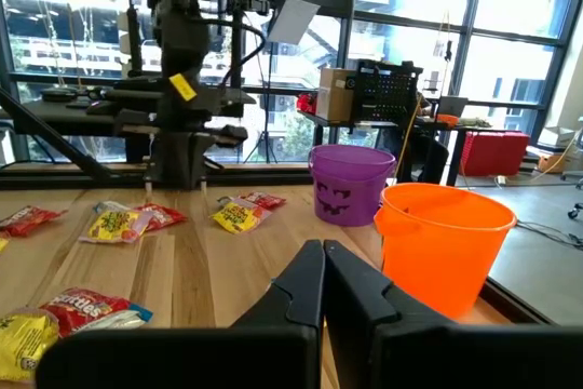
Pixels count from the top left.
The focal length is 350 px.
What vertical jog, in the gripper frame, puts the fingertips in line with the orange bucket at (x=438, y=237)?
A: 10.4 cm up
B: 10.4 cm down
B
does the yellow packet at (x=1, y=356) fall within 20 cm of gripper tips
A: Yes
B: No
B
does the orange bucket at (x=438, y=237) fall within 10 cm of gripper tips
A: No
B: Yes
A
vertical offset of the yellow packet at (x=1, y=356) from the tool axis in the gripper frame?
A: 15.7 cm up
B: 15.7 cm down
B
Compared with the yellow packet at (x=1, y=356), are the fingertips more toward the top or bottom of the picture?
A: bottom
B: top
B
